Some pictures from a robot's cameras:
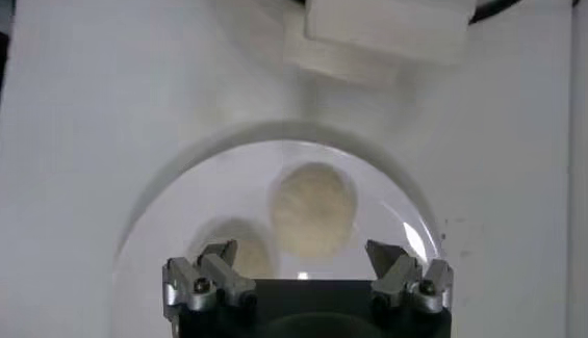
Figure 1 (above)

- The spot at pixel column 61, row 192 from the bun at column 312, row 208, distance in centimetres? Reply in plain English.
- The spot at pixel column 61, row 192 and the bun at column 312, row 208 are 23.6 cm apart.
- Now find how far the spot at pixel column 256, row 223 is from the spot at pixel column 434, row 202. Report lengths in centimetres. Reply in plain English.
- The distance of the spot at pixel column 434, row 202 from the spot at pixel column 256, row 223 is about 18.8 cm.
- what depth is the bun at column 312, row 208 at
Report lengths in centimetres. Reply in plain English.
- From where the picture was taken, the bun at column 312, row 208 is about 33.1 cm away.
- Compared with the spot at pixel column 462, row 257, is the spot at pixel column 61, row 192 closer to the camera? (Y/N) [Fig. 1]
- Y
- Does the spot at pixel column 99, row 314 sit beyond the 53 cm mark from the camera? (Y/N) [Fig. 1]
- N
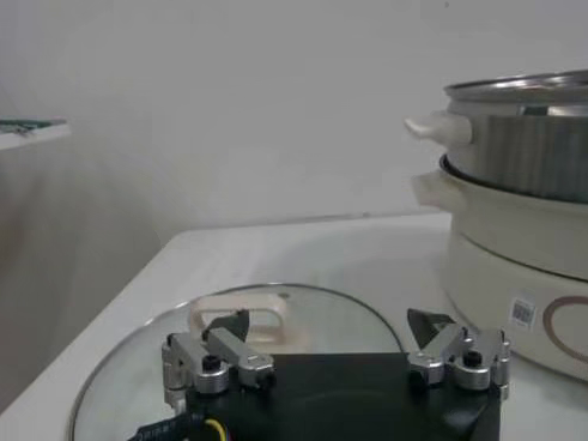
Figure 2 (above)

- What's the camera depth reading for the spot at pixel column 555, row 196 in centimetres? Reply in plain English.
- The spot at pixel column 555, row 196 lies at roughly 25.3 cm from the camera.
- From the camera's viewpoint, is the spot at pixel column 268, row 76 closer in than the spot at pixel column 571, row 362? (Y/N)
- N
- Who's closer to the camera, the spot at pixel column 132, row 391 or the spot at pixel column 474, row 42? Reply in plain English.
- Of the spot at pixel column 132, row 391 and the spot at pixel column 474, row 42, the shallower in depth is the spot at pixel column 132, row 391.
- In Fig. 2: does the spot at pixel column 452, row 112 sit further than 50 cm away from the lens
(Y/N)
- N
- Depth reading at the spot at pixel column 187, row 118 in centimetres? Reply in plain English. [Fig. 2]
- The camera is separated from the spot at pixel column 187, row 118 by 66.3 cm.
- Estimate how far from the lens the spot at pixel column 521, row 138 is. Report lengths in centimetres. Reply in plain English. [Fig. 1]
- The z-distance from the camera to the spot at pixel column 521, row 138 is 37.9 cm.
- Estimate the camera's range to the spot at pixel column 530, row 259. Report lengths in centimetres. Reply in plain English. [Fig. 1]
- From the lens, the spot at pixel column 530, row 259 is about 37.2 cm away.
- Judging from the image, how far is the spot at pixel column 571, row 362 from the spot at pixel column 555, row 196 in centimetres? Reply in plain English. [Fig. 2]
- The Euclidean distance from the spot at pixel column 571, row 362 to the spot at pixel column 555, row 196 measures 12.8 cm.
